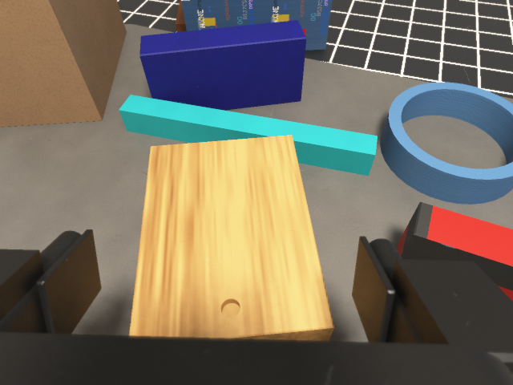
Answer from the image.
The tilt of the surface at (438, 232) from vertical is 90 degrees.
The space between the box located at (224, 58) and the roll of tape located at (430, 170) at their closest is 6.7 cm.
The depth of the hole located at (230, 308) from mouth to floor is 0.5 cm.
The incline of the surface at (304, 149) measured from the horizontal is 90 degrees.
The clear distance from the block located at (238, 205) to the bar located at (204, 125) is 1.8 cm.
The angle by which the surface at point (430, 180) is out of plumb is 0 degrees.
